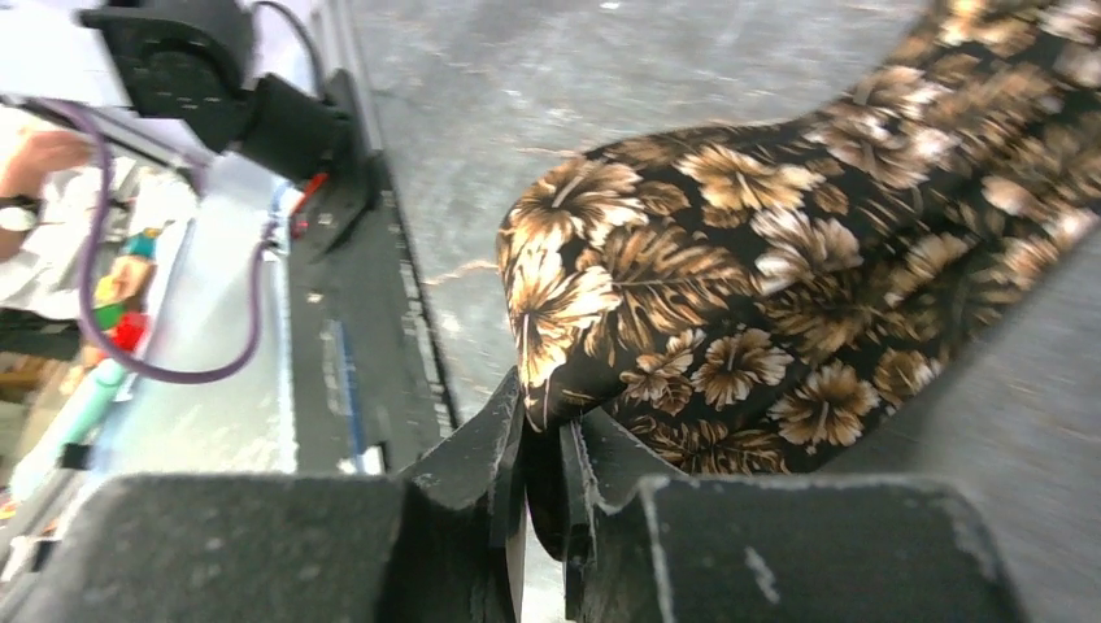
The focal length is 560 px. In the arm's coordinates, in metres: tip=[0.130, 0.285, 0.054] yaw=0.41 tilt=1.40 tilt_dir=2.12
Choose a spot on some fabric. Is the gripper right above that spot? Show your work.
Fabric: pixel (758, 271)
Spot straight below the gripper: (636, 416)
Offset right in the image ≈ 0.064 m
Offset up in the image ≈ 0.000 m
Image right, in the arm's axes = (cos(yaw), sin(yaw)) = (cos(0.41), sin(0.41)) = (0.917, 0.399)
Image up, in the arm's axes = (-sin(yaw), cos(yaw)) = (-0.399, 0.917)
Move = offset right × image right + offset up × image up = 0.064 × (0.917, 0.399) + 0.000 × (-0.399, 0.917) = (0.059, 0.026) m
Target = tip + move = (0.130, 0.285) + (0.059, 0.026) = (0.189, 0.311) m
Length of the move = √(0.059² + 0.026²) = 0.064 m
Lined up (within 0.02 m)? 0.064 ≥ 0.02, so no
